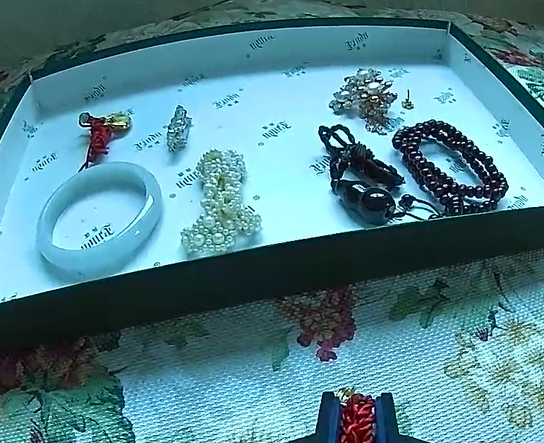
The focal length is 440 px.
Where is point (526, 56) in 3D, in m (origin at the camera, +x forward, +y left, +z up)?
(0.399, -0.267, 0.197)

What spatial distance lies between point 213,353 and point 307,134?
0.462 ft

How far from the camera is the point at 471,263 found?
0.609 feet

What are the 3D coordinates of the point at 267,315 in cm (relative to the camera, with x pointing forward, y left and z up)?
(17.2, 0.2, -3.7)

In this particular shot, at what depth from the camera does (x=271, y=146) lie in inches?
9.59

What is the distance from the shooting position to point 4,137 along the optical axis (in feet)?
0.78

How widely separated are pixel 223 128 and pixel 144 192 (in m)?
0.07

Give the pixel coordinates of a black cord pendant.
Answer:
[365, 183]

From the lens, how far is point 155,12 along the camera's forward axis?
1.554 feet

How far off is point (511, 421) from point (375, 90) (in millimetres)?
198

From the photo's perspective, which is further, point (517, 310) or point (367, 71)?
point (367, 71)

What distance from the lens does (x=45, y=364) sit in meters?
0.16

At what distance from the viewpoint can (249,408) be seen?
0.481ft

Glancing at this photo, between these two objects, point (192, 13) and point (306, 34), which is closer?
point (306, 34)

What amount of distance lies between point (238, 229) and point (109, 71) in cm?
18.6

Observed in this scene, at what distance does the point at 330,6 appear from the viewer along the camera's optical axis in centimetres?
42.4

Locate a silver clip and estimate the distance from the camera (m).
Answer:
(178, 126), 0.250 m

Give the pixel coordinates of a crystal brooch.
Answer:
[365,95]

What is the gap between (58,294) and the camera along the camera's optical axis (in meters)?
0.14

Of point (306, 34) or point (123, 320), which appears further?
point (306, 34)

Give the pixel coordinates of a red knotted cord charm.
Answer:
[358,434]

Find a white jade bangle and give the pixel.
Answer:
(99, 225)

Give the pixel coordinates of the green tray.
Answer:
(245,282)
